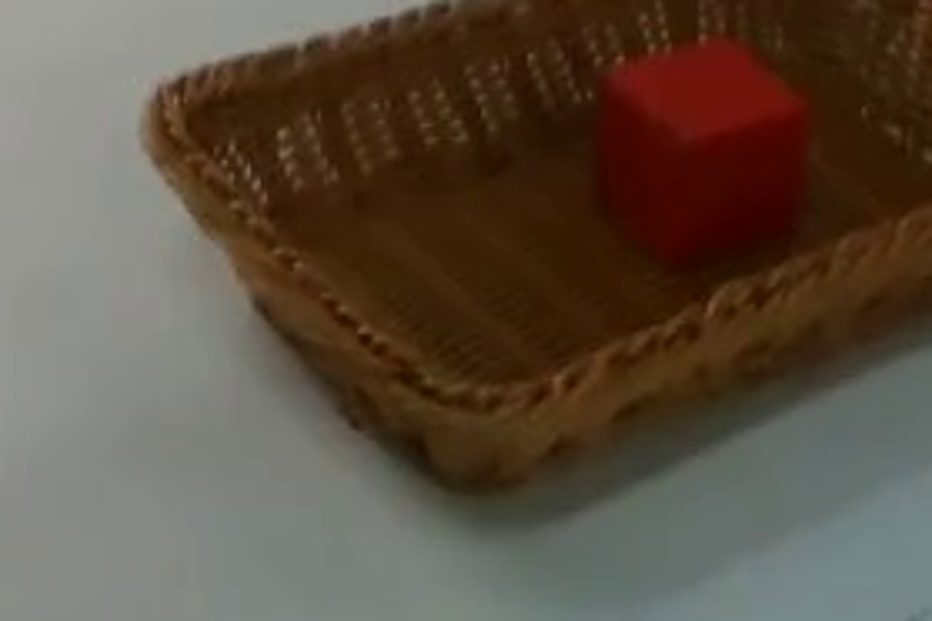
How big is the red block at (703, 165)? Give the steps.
True size ≈ 6.8 cm
Opposite edges: (703, 45), (703, 255)
Apparent size = 255 − 45 = 210 px
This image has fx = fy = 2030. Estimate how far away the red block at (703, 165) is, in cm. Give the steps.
Distance from the camera = focal length × true size ÷ apparent size = 2030 × 6.8 ÷ 210 = 65.7 cm
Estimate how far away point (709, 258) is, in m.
0.664
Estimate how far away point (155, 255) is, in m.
0.687
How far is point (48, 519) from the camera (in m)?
0.591
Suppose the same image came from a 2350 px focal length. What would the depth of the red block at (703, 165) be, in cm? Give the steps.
Distance from the camera = focal length × true size ÷ apparent size = 2350 × 6.8 ÷ 210 = 76.1 cm
